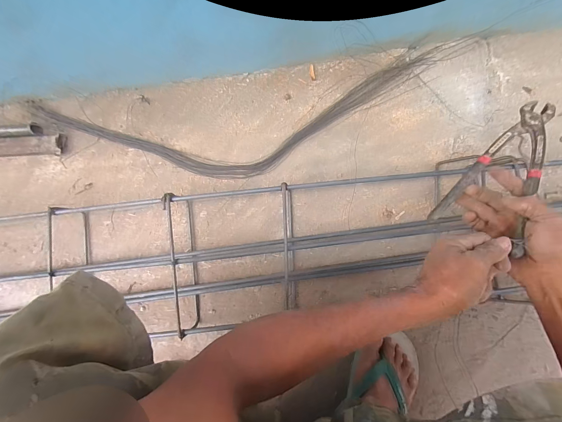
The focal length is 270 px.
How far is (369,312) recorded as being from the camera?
27.7cm

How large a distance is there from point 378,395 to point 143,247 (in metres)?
0.503

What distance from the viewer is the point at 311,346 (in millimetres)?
267

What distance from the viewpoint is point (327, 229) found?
0.524m

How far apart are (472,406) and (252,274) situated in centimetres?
37.0

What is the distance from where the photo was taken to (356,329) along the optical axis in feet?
0.899

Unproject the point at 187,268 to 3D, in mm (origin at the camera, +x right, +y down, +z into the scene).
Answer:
(-188, 116, 537)

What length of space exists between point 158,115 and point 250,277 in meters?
0.386

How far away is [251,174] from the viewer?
0.535 m

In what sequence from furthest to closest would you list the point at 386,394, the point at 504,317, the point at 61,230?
the point at 61,230
the point at 504,317
the point at 386,394

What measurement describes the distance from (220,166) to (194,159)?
57 millimetres

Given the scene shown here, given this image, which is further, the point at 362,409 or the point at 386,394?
the point at 386,394

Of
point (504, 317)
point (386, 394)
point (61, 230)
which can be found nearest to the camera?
point (386, 394)

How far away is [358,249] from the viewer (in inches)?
20.41

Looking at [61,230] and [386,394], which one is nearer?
[386,394]

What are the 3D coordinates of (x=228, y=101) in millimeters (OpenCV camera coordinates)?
(-109, -228, 554)

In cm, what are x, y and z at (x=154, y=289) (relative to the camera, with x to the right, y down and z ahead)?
(-25.4, 15.9, 53.8)

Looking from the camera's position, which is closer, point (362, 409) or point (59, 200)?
point (362, 409)

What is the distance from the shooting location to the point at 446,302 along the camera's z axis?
0.894ft

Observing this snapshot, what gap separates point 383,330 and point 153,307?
45.3 cm

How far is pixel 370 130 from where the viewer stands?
0.531 m

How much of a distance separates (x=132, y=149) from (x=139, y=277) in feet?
0.859

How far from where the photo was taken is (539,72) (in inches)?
20.70
